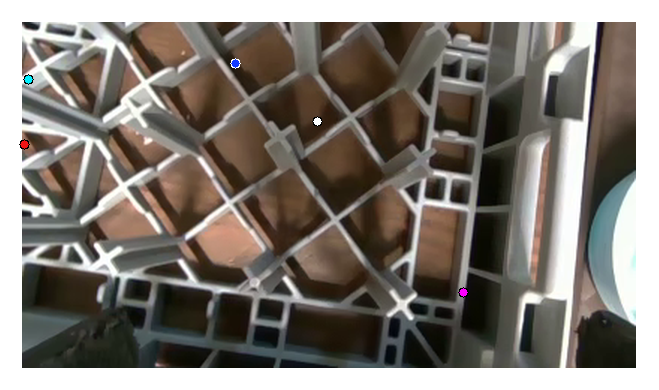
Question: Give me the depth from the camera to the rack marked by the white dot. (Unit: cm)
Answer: 26.7 cm

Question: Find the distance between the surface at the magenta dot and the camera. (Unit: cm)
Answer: 25.4 cm

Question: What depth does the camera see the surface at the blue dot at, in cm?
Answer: 27.0 cm

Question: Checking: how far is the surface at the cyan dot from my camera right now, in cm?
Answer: 25.3 cm

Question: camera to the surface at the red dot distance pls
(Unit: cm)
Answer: 26.0 cm

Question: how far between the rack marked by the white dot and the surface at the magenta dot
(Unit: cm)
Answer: 11.9 cm

